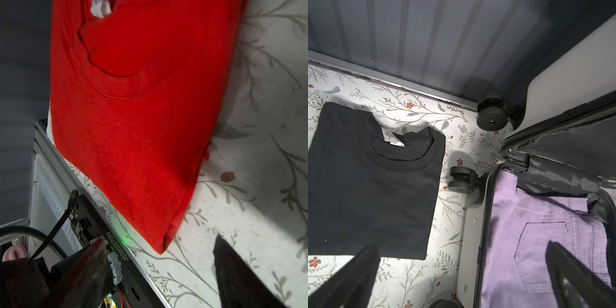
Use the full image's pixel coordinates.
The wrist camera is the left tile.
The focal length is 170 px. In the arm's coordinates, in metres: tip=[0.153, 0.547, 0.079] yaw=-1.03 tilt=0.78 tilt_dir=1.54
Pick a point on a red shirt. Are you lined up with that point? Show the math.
Red shirt: at (137, 120)
Spot straight below the gripper: (210, 207)
Error right in the image ≈ -0.060 m
Error up in the image ≈ 0.071 m
Image right, in the arm's axes = (cos(yaw), sin(yaw)) = (cos(-1.03), sin(-1.03)) = (0.515, -0.857)
Image up, in the arm's axes = (-sin(yaw), cos(yaw)) = (0.857, 0.515)
Move = error right · image right + error up · image up = -0.060 · (0.515, -0.857) + 0.071 · (0.857, 0.515) = (0.030, 0.088) m
New position = tip + move = (0.153, 0.547) + (0.030, 0.088) = (0.183, 0.635) m
Length of the move = √(0.030² + 0.088²) = 0.093 m
Lined up (within 0.02 m)? 0.093 ≥ 0.02, so no
